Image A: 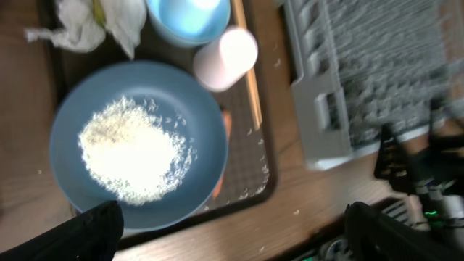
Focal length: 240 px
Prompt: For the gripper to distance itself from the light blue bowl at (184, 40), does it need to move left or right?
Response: right

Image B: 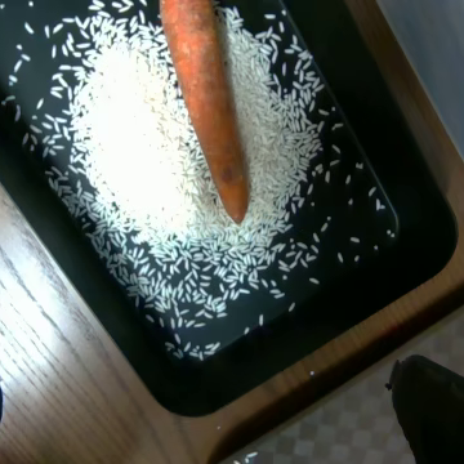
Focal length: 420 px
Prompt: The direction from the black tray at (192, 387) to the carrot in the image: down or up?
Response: up

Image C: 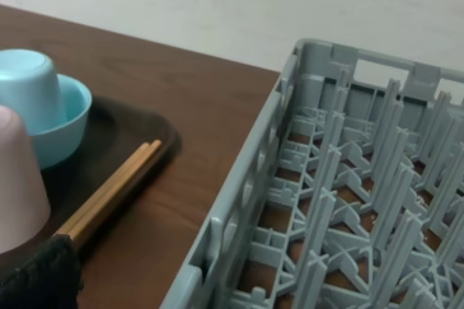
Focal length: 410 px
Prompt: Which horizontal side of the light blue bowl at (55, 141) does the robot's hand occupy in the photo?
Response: right

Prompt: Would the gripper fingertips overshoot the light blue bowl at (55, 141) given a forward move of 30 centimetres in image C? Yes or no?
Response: yes

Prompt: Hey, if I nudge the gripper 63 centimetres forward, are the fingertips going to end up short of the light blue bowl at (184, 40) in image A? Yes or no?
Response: no

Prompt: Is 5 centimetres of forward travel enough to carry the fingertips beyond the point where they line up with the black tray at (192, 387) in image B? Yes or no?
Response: no

